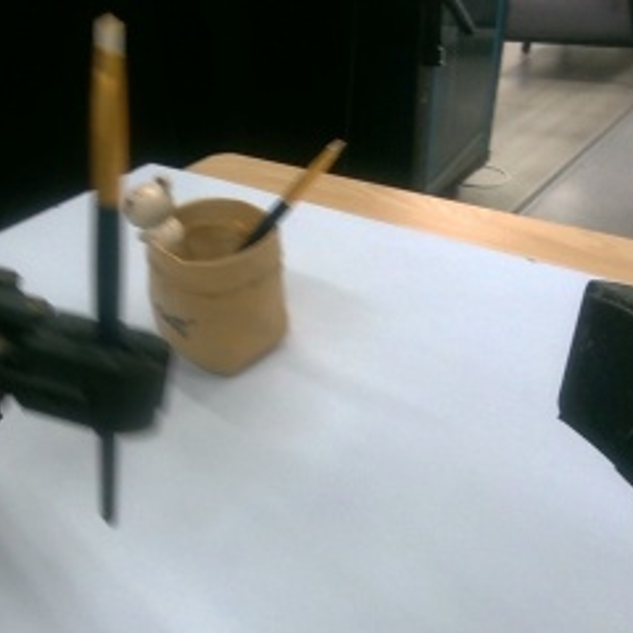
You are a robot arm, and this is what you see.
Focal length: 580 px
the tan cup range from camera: 29.1cm
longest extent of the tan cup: 10.4cm
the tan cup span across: 7.2cm
